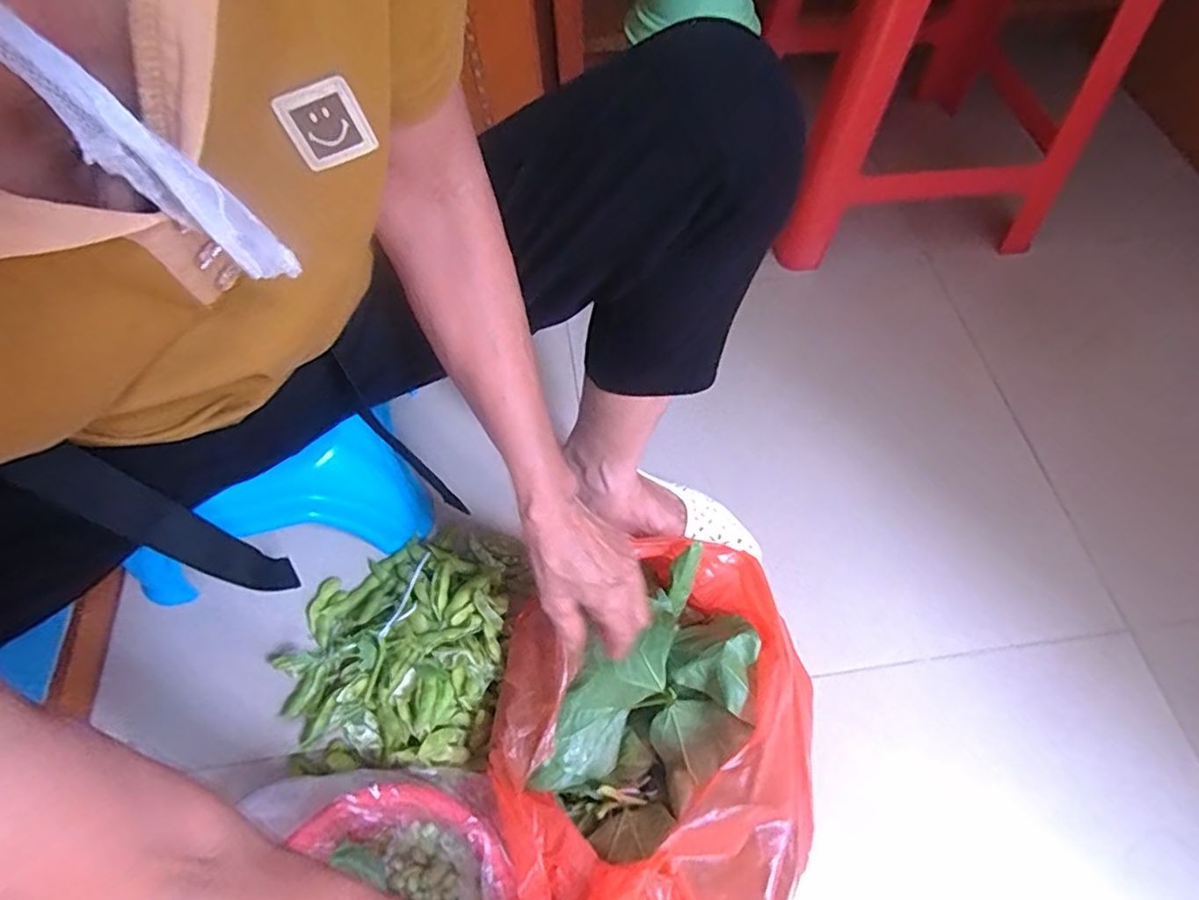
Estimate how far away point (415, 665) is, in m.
0.56
